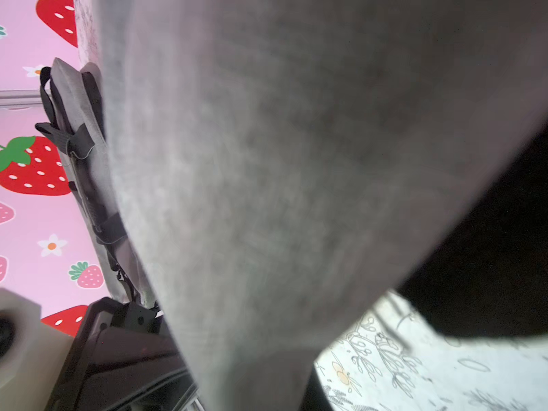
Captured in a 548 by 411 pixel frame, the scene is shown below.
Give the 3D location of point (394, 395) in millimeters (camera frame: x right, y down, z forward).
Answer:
(76, 112, 146)

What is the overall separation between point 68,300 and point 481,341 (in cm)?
92.4

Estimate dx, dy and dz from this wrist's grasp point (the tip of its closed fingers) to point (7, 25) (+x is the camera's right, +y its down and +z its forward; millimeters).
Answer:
(-596, -424, 417)

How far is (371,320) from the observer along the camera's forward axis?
14.1cm

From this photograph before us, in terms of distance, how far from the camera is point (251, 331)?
0.247ft

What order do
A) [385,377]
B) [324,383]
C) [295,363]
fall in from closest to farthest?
[295,363] → [385,377] → [324,383]

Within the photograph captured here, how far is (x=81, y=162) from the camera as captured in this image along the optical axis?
1.324 feet

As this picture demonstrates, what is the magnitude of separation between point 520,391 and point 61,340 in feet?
0.734

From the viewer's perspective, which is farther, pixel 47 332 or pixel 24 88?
pixel 24 88

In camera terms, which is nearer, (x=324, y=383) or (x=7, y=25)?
(x=324, y=383)

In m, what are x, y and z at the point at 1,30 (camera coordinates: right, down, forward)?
(-0.614, -0.367, 0.517)

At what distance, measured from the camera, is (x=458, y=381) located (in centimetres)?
11.3

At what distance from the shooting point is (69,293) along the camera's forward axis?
68.1cm

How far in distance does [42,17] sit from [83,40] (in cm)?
13.4

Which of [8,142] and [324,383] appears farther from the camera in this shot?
[8,142]

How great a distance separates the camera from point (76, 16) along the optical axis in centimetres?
49.5

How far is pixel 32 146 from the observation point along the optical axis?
2.268 ft

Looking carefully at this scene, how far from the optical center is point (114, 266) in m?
0.419

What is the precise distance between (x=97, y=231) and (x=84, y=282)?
1.549 feet

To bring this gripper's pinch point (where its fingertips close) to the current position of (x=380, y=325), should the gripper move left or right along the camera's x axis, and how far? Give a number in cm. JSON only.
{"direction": "right", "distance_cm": 6.2}

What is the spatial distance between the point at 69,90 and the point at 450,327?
1.771ft

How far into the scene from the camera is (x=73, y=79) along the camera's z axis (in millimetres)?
364

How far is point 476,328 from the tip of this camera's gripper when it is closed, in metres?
0.087

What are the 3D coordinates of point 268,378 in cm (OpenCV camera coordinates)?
(-0.2, 4.5, 6.4)

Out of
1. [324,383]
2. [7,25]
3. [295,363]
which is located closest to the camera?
[295,363]

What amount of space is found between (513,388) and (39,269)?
37.86 inches

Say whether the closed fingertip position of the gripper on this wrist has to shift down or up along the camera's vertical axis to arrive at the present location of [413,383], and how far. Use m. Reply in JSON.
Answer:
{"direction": "down", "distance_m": 0.045}
